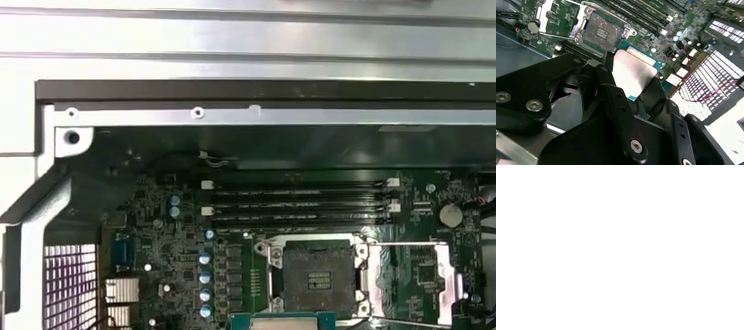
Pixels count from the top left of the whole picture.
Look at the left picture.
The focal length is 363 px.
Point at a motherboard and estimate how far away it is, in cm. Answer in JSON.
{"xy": [164, 271], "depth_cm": 28.7}
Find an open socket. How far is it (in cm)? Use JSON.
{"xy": [318, 275], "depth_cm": 29.3}
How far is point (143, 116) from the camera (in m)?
0.144
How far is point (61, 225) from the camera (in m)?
0.176
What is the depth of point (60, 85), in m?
0.141
